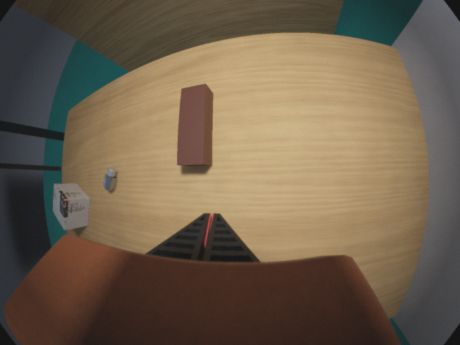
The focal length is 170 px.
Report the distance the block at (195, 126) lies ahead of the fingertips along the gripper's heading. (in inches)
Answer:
Around 4.9 in to go.
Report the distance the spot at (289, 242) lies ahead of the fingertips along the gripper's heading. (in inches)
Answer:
Around 2.9 in to go.
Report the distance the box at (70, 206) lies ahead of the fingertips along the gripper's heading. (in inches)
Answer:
Around 4.7 in to go.
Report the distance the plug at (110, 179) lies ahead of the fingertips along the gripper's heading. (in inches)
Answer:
Around 5.8 in to go.
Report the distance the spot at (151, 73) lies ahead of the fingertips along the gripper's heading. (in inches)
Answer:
Around 8.8 in to go.
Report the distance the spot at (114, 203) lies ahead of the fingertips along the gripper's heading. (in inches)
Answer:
Around 5.9 in to go.
